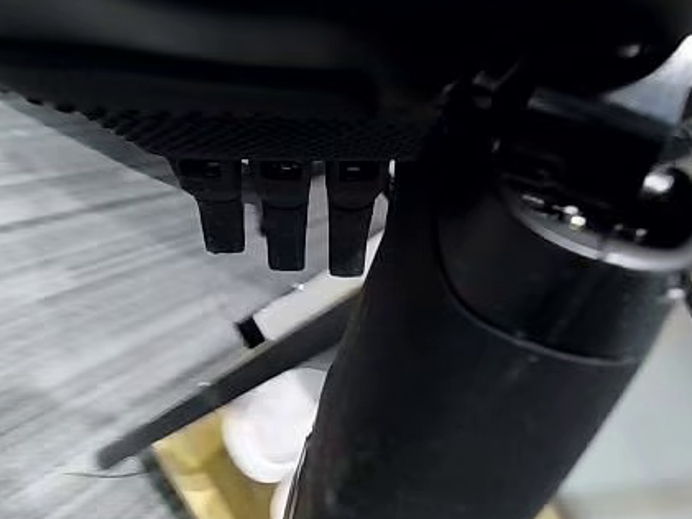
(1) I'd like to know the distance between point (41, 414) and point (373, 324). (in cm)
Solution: 62.5 cm
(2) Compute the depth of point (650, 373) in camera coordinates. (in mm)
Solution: 276 mm
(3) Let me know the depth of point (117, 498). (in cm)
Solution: 56.7 cm
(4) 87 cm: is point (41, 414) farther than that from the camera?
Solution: No
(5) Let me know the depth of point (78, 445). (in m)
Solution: 0.563 m
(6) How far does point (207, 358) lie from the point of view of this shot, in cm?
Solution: 71.7 cm
